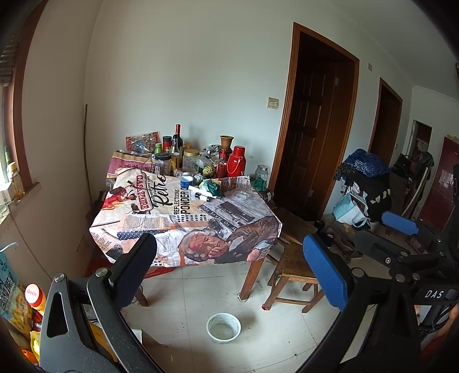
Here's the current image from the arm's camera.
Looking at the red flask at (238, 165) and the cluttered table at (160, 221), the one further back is the red flask.
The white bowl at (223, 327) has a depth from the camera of 81.8 cm.
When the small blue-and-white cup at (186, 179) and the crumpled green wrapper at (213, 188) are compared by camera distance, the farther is the small blue-and-white cup.
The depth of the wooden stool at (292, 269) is 79.5 cm.
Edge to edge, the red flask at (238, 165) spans 10.4 cm.
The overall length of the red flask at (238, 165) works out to 17.4 cm.
